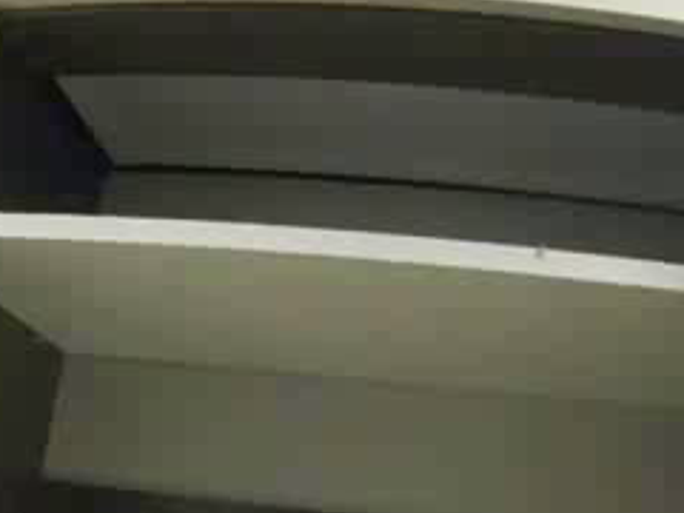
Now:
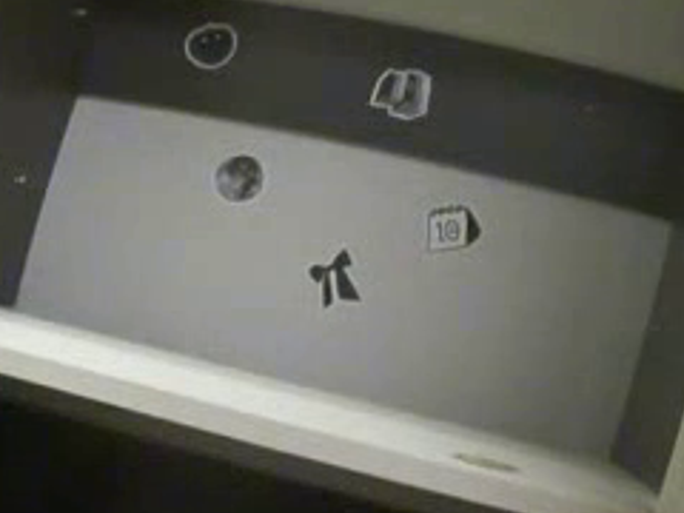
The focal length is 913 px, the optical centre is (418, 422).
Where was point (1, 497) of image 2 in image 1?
out of view
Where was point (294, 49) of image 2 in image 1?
out of view
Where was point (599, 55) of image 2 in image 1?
out of view
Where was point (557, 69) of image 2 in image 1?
out of view
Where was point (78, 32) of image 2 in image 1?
out of view
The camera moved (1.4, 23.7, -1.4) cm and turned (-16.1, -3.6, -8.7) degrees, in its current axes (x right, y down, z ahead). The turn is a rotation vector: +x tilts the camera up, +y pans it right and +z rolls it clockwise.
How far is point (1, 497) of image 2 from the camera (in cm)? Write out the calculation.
Same point in image 1: out of view, so can't triangulate
Depth ≈ 72.9 cm
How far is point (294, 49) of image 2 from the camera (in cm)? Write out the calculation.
Same point in image 1: out of view, so can't triangulate
Depth ≈ 65.8 cm
